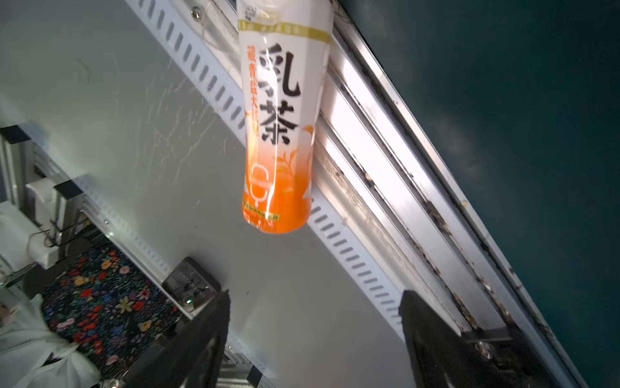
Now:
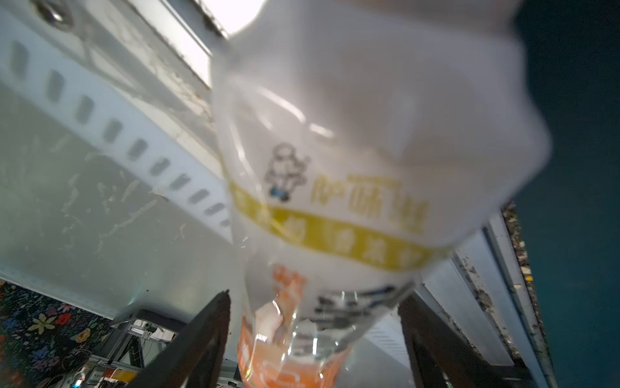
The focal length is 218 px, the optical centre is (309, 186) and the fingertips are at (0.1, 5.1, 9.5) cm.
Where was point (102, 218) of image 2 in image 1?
[185, 141]
